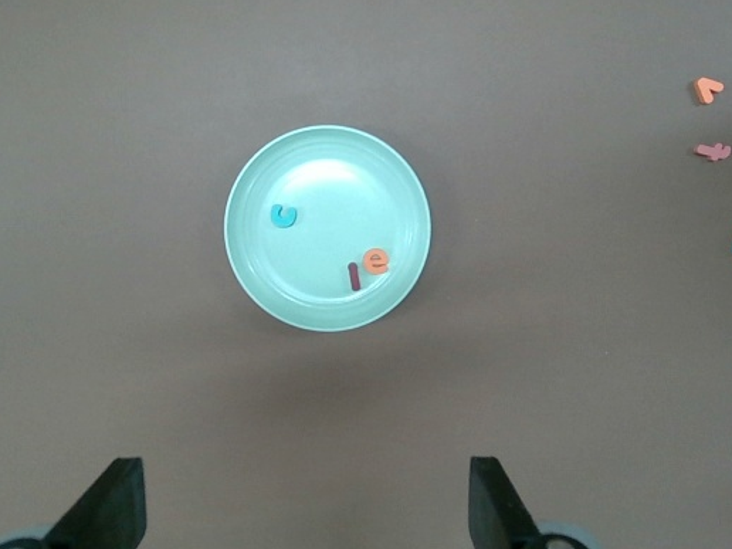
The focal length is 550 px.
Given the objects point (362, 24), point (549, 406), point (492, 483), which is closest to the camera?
point (492, 483)

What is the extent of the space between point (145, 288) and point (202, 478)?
21.4 cm

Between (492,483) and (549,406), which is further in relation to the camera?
(549,406)

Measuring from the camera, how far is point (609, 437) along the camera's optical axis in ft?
1.972

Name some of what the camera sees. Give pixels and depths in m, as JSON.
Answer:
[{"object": "green plate", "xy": [254, 271], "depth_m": 0.538}]

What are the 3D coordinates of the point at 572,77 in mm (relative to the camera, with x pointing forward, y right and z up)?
(536, 200, 192)

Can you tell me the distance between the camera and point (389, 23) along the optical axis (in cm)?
52.0

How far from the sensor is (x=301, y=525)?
23.68 inches

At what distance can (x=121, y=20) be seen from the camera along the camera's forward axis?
1.661 feet

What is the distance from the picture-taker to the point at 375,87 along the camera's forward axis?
52.9cm

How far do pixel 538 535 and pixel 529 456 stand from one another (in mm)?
522

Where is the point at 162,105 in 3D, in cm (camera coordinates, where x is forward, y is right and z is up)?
(52.1, -19.8, 16.4)

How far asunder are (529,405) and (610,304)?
134mm

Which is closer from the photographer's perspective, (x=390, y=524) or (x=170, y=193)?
(x=170, y=193)

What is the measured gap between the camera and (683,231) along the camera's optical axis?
568 mm

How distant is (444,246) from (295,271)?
0.152 meters

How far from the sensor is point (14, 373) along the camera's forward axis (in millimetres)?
558

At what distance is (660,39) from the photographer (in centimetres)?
53.5
